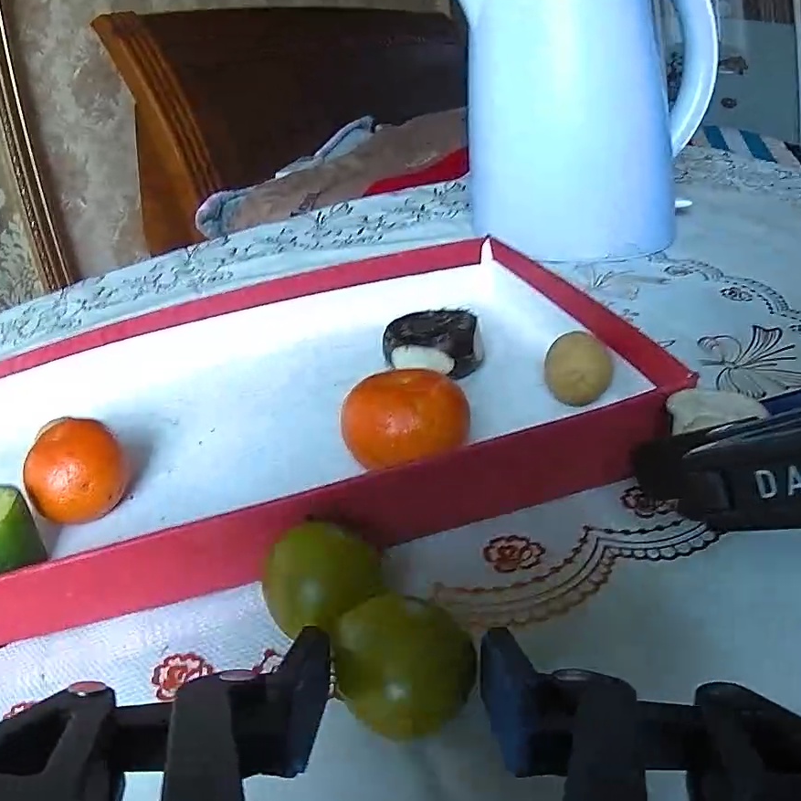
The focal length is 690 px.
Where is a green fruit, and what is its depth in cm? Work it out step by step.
Pixel: (404, 660)
Opposite edges: (405, 596), (405, 739)
Size in pixels = 739 − 596 = 143 px
Physical size ≈ 3.1 cm
Distance = focal length × physical size / size in pixels = 690 × 3.1 / 143 = 15.0 cm
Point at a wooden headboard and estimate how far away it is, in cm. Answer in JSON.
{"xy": [237, 91], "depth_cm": 118.8}
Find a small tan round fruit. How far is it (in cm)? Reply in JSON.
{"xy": [576, 363], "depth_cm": 26.0}
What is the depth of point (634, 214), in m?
0.414
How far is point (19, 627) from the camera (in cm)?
19.1
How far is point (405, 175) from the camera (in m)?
1.186
